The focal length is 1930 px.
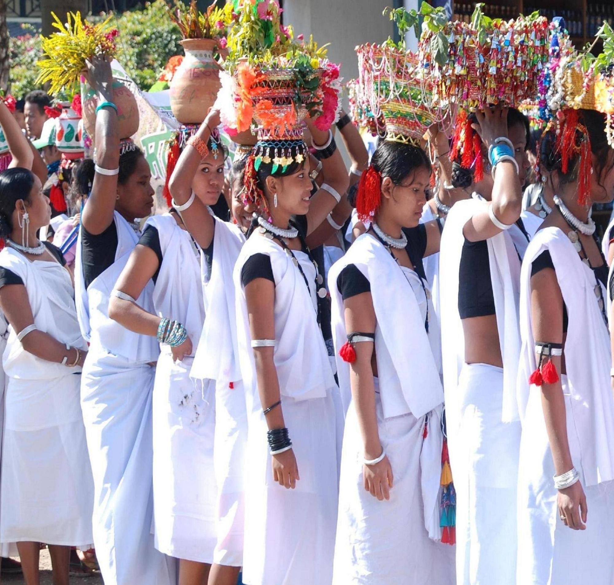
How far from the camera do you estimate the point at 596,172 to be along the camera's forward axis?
6.52 meters

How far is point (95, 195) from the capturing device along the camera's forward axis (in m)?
8.86

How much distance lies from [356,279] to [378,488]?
0.77m

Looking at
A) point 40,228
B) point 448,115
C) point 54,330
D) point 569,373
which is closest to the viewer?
point 569,373

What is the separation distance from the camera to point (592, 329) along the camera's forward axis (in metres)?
6.23

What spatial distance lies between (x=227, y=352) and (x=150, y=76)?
24.9 m

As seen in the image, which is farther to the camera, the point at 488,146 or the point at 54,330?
the point at 54,330

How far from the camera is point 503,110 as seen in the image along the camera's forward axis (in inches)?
268

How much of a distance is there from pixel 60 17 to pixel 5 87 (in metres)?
2.11

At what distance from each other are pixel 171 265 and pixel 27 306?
145 cm

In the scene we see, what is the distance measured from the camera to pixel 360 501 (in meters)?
6.98

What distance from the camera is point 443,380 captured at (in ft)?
24.3

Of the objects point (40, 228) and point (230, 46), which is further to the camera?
point (40, 228)

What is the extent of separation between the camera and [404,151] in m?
7.38

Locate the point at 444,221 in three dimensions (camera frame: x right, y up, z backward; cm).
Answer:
(60, 31, -845)

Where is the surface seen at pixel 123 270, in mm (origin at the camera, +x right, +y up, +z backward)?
(-807, 99, -8508)

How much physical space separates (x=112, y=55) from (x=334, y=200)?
4.68ft

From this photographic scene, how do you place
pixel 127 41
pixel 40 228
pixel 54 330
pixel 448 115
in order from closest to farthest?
pixel 448 115, pixel 54 330, pixel 40 228, pixel 127 41

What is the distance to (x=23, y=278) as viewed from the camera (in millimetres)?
9695

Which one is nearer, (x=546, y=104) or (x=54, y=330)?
(x=546, y=104)

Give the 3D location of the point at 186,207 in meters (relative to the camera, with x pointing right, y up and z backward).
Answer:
(-0.52, 0.37, -8.40)

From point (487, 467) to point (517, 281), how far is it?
0.68 meters

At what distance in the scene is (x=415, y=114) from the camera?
24.6 feet
